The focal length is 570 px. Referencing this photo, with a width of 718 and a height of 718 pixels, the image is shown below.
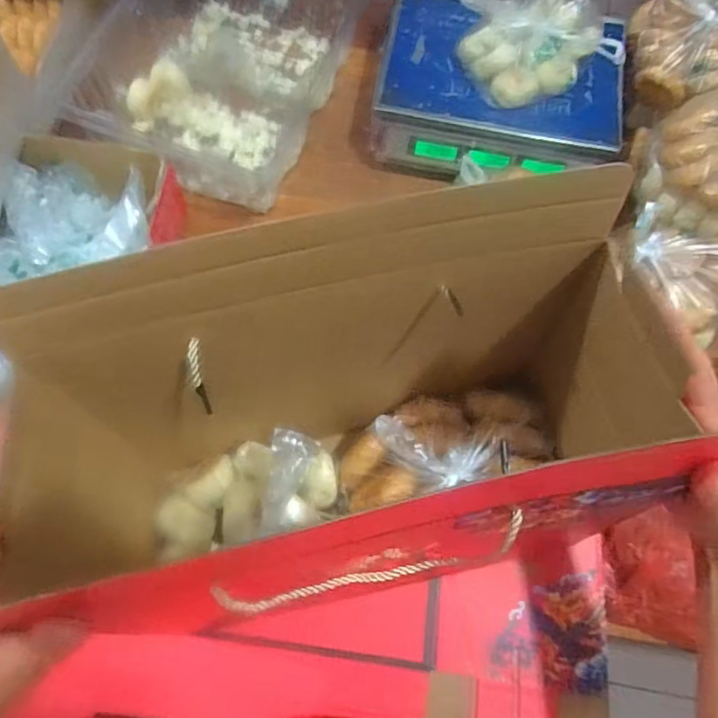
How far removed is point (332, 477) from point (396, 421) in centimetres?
7.2

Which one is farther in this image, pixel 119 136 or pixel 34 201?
pixel 119 136

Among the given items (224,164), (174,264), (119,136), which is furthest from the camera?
(224,164)

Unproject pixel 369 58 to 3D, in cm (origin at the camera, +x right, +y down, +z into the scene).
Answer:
(1.6, -48.9, 91.2)

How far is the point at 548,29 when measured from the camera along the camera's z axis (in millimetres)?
713

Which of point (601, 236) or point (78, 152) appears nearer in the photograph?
point (601, 236)

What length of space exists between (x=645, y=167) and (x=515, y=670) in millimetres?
628

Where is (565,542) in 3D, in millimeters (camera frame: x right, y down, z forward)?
(183, 162, 511)

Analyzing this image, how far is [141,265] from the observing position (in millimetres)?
285

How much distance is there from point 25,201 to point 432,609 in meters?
0.61

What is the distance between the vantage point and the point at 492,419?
46.0cm

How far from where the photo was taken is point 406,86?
0.76m

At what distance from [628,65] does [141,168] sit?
0.68 m

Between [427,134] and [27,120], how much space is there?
52.8cm

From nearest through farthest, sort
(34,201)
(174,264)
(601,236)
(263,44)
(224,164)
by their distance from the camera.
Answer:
(174,264) → (601,236) → (34,201) → (224,164) → (263,44)

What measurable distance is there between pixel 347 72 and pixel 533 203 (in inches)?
28.52

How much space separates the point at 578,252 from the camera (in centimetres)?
34.3

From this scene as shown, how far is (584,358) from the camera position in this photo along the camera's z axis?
1.291 feet

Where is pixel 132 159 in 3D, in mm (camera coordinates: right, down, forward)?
(-285, -251, 708)

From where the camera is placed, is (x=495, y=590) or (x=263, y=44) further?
(x=263, y=44)

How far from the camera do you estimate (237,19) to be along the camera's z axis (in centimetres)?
93.9

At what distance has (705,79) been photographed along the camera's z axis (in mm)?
734

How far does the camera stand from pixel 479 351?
449 millimetres
